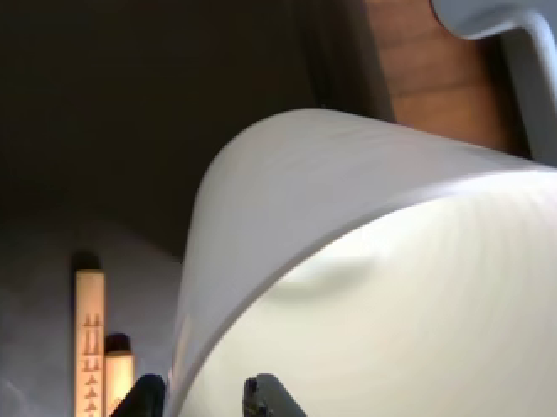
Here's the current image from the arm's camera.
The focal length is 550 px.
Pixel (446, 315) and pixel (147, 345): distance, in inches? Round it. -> It comes to 3 in.
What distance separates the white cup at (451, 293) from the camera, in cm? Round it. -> The depth is 13 cm.
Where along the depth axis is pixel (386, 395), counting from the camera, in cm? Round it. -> Looks like 13 cm.
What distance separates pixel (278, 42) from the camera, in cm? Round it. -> It's roughly 15 cm from the lens.
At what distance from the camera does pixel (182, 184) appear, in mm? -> It's roughly 147 mm from the lens.
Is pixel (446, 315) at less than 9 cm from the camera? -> No.
